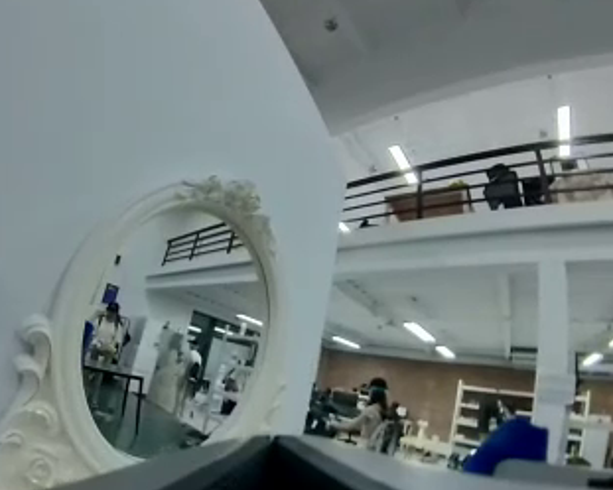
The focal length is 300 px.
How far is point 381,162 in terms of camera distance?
539.9 centimetres

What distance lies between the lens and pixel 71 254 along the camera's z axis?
0.417m

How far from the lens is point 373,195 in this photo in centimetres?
387.9

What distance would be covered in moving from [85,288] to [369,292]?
409.2cm

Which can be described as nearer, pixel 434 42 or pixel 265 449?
pixel 265 449

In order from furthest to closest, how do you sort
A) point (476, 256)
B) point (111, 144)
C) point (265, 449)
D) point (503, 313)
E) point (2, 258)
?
point (503, 313) → point (476, 256) → point (111, 144) → point (2, 258) → point (265, 449)

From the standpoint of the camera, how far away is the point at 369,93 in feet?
14.177

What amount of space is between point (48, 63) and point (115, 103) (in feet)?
0.508

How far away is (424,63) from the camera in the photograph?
12.525 ft

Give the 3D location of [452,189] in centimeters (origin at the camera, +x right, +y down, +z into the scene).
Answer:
(166.1, -65.2, 329.9)

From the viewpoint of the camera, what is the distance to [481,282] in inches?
121.14

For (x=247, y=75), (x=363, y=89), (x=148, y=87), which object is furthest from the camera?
(x=363, y=89)

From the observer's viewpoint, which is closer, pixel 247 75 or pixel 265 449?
pixel 265 449

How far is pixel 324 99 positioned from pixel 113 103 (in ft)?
15.621

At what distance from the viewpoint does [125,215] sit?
1.556ft

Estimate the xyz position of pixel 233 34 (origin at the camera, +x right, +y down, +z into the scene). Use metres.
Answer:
(-0.205, -0.665, 0.825)

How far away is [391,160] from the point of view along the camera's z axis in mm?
5282

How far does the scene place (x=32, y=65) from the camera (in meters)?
0.377

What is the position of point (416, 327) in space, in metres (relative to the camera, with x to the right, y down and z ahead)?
(1.878, 1.347, 4.770)

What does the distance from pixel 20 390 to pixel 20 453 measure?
0.103m

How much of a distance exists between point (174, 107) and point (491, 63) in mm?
4329

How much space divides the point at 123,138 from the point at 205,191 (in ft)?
0.668
